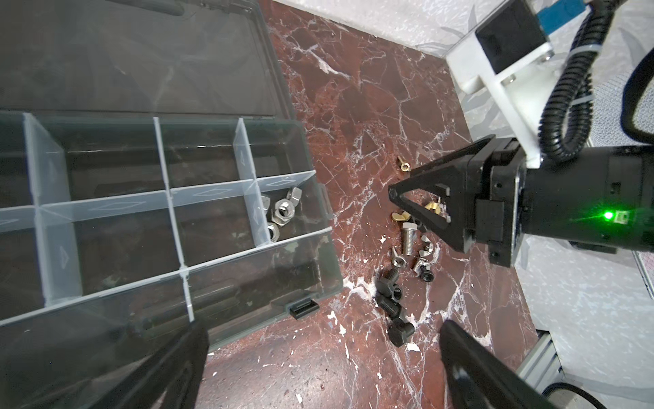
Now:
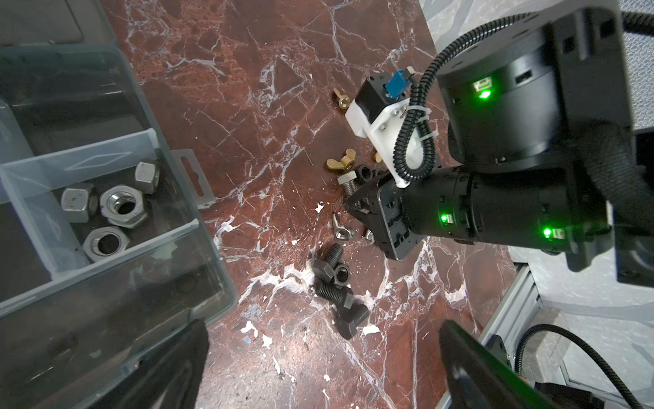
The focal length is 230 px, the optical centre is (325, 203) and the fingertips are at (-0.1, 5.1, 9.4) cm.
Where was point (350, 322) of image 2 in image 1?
[402, 331]
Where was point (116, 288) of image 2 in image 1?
[265, 264]
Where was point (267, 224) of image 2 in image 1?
[349, 243]
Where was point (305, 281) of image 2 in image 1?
[369, 292]
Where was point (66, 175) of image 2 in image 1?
[265, 187]
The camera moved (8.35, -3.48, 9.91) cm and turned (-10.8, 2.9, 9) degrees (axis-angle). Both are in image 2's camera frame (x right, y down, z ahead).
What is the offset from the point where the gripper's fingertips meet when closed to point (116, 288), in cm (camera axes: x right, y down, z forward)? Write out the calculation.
Match in image 1: (265, 264)
Lens distortion: small
Corrected for the turn = (265, 264) rotated by (10.8, -2.9, -9) degrees = (262, 229)
Shift in x = 262 - 116 = 146 px
Pixels from centre = 262 - 325 = -63 px
Depth = (focal length × move right - pixels from centre × move ahead) / shift = (230 × 8.35 - (-63) × 9.91) / 146 = (1920.5 - (-624.33)) / 146 = 2544.83 / 146 = 17.4 cm
Right of the camera ≈ -15.9 cm
Down from the camera ≈ 6.1 cm
Offset = (right, down, depth) - fingertips = (-15.9, 6.1, 17.4) - (-0.1, 5.1, 9.4) = (-15.8, 1.0, 8.0) cm
Is that point where the fingertips would close? no
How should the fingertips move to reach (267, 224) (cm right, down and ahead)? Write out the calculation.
Match in image 1: (349, 243)
Lens distortion: small
Corrected for the turn = (349, 243) rotated by (10.8, -2.9, -9) degrees = (340, 196)
Shift in x = 340 - 267 = 73 px
Pixels from centre = 340 - 325 = 15 px
Depth = (focal length × move right - pixels from centre × move ahead) / shift = (230 × 8.35 - 15 × 9.91) / 73 = (1920.5 - 148.65) / 73 = 1771.85 / 73 = 24.3 cm
Right of the camera = (x - centre x) × depth / focal length = (267 - 325) × 24.3 / 230 = -6.1 cm
Down from the camera = (y - centre y) × depth / focal length = (224 - 203) × 24.3 / 230 = 2.2 cm
Offset = (right, down, depth) - fingertips = (-6.1, 2.2, 24.3) - (-0.1, 5.1, 9.4) = (-6.0, -2.9, 14.9) cm
Is that point where the fingertips would close? no
